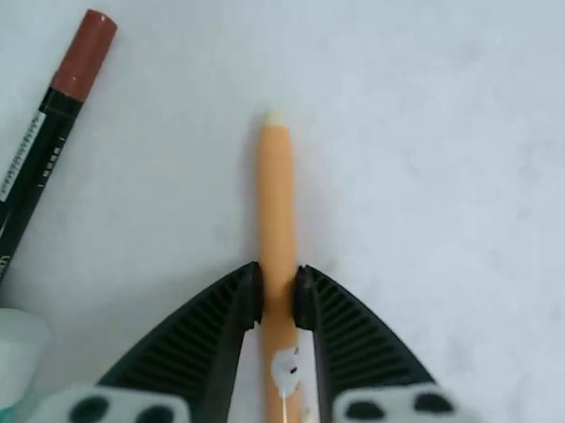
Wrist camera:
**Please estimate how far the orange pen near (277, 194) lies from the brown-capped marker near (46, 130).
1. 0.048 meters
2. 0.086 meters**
2.

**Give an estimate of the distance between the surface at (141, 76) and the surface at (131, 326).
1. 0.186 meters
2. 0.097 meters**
2.

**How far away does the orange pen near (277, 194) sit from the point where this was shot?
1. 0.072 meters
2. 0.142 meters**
2.

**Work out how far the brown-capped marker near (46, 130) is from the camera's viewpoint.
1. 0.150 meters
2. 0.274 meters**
1.

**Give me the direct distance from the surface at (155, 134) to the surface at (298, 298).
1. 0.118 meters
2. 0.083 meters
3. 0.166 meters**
2.

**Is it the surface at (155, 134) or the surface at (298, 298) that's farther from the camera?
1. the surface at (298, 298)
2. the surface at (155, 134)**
2.

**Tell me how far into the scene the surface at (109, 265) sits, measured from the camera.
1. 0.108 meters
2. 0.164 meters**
2.

